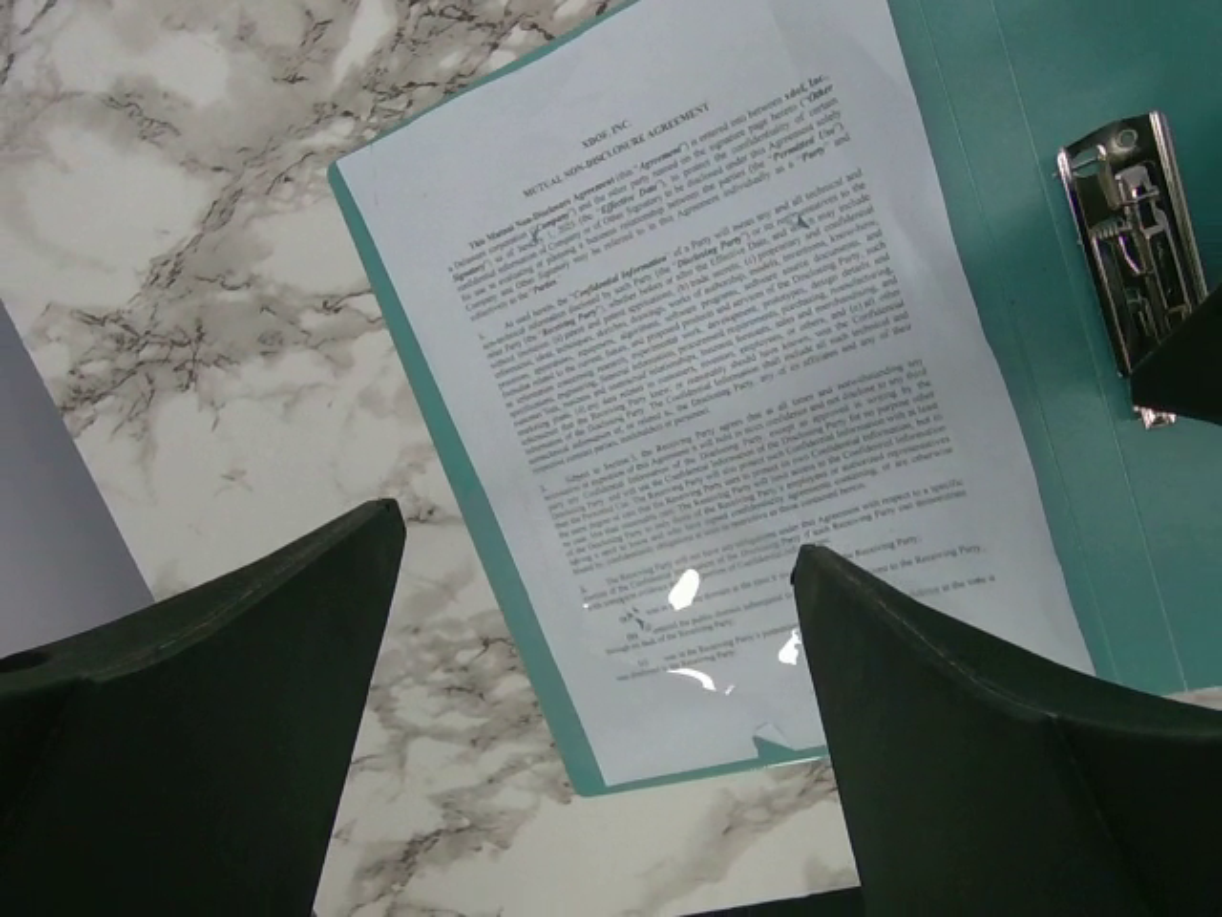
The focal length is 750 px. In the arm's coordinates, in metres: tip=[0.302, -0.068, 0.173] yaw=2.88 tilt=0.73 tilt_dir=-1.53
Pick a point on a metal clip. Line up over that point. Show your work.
Metal clip: at (1117, 172)
Spot straight below the gripper: (700, 444)
Gap right in the picture ≈ 0.137 m
Gap up in the picture ≈ 0.096 m
Picture right, in the arm's axes = (cos(yaw), sin(yaw)) = (cos(2.88), sin(2.88)) = (-0.966, 0.259)
Picture up, in the arm's axes = (-sin(yaw), cos(yaw)) = (-0.259, -0.966)
Move = gap right × picture right + gap up × picture up = 0.137 × (-0.966, 0.259) + 0.096 × (-0.259, -0.966) = (-0.157, -0.057) m
Goal = tip + move = (0.302, -0.068) + (-0.157, -0.057) = (0.145, -0.125) m
Length of the move = √((-0.157)² + (-0.057)²) = 0.167 m
Lined up before moving (within 0.02 m)? 0.167 ≥ 0.02, so no
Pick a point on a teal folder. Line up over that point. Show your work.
Teal folder: at (1016, 77)
Spot straight below the gripper: (700, 444)
Gap right in the picture ≈ 0.104 m
Gap up in the picture ≈ 0.128 m
Picture right, in the arm's axes = (cos(yaw), sin(yaw)) = (cos(2.88), sin(2.88)) = (-0.966, 0.259)
Picture up, in the arm's axes = (-sin(yaw), cos(yaw)) = (-0.259, -0.966)
Move = gap right × picture right + gap up × picture up = 0.104 × (-0.966, 0.259) + 0.128 × (-0.259, -0.966) = (-0.134, -0.097) m
Goal = tip + move = (0.302, -0.068) + (-0.134, -0.097) = (0.168, -0.165) m
Length of the move = √((-0.134)² + (-0.097)²) = 0.165 m
Lined up before moving (within 0.02 m)? 0.165 ≥ 0.02, so no
